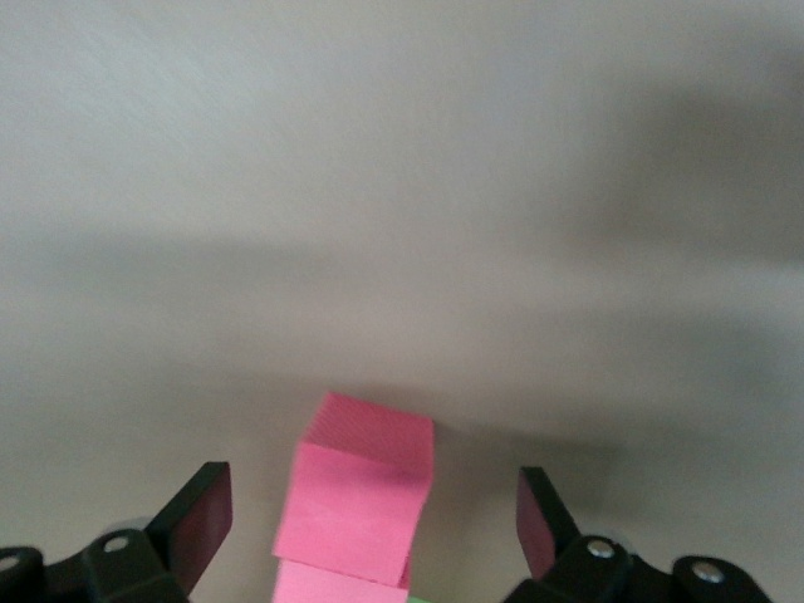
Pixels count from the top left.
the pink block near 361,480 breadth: 0.058 metres
